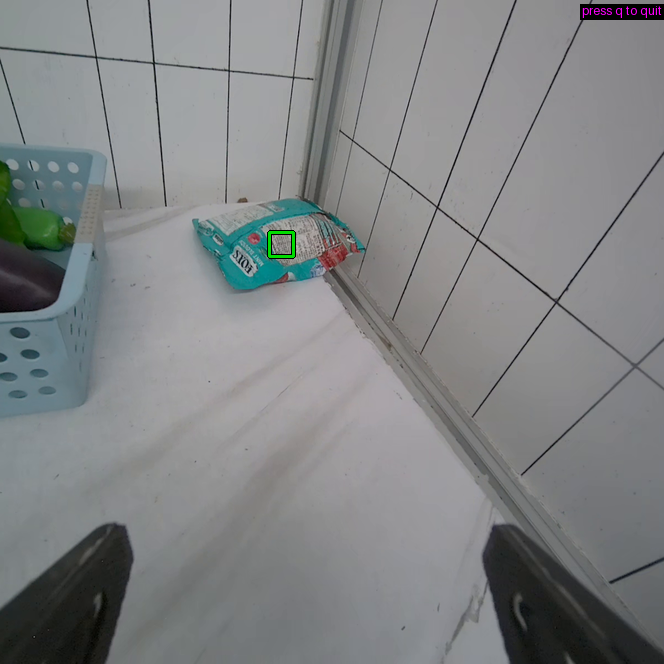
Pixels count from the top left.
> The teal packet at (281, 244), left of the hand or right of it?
left
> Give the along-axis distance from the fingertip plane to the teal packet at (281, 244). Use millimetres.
315
